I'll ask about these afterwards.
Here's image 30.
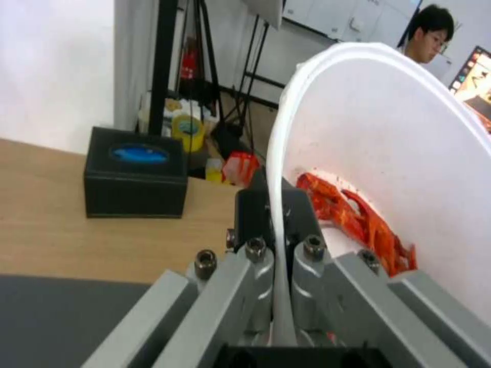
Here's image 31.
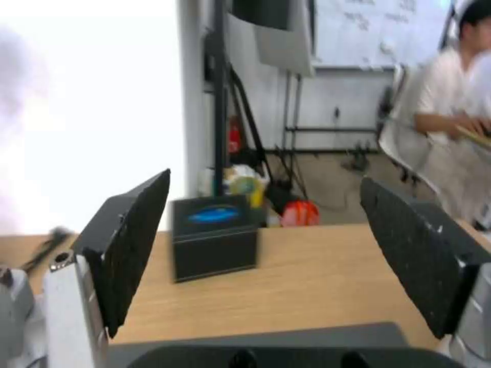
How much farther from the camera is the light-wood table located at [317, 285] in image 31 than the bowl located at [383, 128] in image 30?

14.5 in.

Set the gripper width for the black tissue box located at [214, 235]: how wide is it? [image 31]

Roughly 7.6 in.

